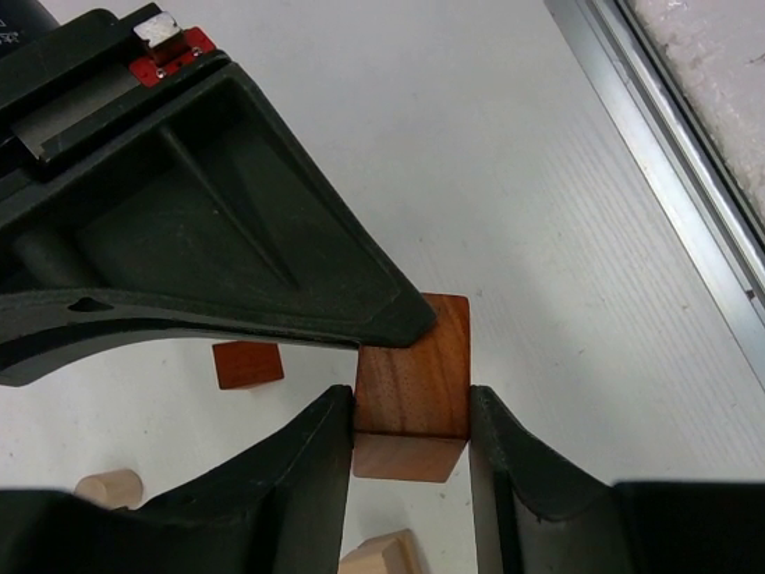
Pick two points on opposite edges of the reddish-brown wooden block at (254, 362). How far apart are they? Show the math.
Actual size ≈ 4.0 cm
Endpoints: (216, 367), (281, 359)
Apparent size = √((281 - 216)² + (367 - 359)²) = 65 px
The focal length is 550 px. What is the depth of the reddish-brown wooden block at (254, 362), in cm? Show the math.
Depth = focal length × actual size / apparent size = 550 × 4.0 / 65 = 33.8 cm
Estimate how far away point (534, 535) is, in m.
0.063
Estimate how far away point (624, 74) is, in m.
0.325
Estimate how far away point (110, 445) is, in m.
0.384
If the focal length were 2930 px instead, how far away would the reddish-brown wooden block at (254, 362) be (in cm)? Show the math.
Depth = focal length × actual size / apparent size = 2930 × 4.0 / 65 = 180.3 cm
